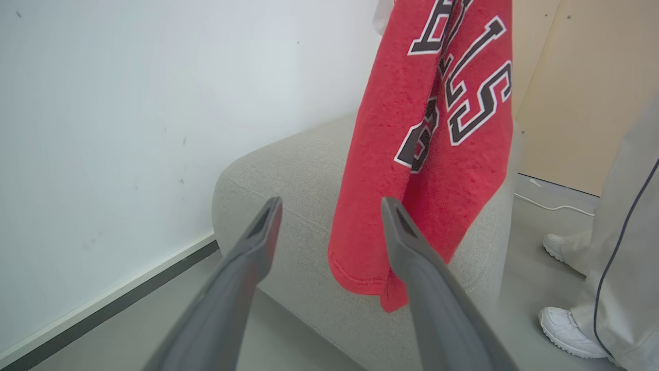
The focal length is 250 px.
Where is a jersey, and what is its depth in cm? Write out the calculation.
Location: (437, 154)
Edges: (353, 134), (506, 169)
Size in pixels = √((506 − 353)² + (169 − 134)²) = 157 px
Physical size ≈ 12.0 cm
Depth = focal length × physical size ÷ size in pixels = 250 × 12.0 ÷ 157 = 19.1 cm
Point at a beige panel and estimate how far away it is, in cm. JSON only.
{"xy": [576, 92], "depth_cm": 114.9}
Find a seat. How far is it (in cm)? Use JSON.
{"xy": [288, 170], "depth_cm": 46.0}
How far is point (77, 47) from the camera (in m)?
0.366
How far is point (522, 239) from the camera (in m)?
1.156
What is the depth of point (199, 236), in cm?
71.2
